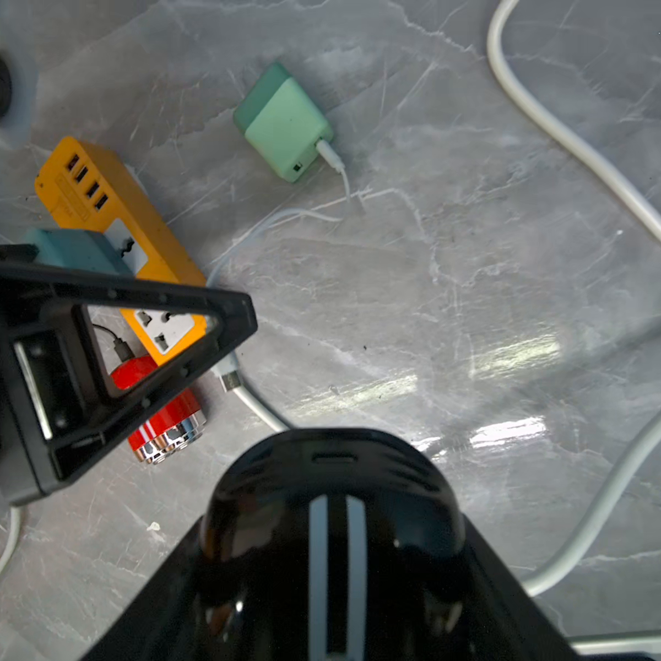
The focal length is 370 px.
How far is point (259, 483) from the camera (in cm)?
7.0
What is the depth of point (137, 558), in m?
0.32
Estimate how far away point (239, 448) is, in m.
0.28
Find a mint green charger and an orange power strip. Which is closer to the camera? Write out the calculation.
Mint green charger: at (283, 125), depth ≈ 21.2 cm
Orange power strip: at (92, 196), depth ≈ 24.4 cm
Comparison: 21.2 < 24.4
Answer: mint green charger
